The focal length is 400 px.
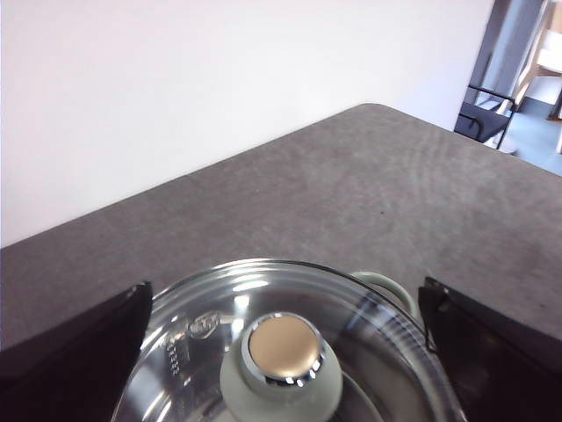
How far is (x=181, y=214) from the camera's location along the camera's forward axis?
0.610 meters

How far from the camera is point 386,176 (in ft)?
2.414

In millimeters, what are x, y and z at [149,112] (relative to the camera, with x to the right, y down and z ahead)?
(-204, -146, 594)

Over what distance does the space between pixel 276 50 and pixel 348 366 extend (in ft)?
1.848

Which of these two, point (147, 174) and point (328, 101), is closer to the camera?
point (147, 174)

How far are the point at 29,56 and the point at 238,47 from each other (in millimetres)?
305

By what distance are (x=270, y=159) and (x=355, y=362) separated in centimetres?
48.1

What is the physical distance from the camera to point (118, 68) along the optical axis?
1.741 feet

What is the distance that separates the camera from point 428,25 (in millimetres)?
1050

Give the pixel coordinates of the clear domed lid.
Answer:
(290,352)

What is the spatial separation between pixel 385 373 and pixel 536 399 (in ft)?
0.853

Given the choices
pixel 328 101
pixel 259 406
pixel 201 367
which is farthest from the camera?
pixel 328 101

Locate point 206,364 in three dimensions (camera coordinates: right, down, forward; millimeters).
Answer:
(-62, 118, 309)

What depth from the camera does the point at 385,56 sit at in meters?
0.977

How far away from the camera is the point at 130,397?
0.868ft

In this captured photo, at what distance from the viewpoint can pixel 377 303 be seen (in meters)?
0.335

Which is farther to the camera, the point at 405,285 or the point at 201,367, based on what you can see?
the point at 405,285

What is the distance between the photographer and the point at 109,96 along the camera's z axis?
54.0 cm
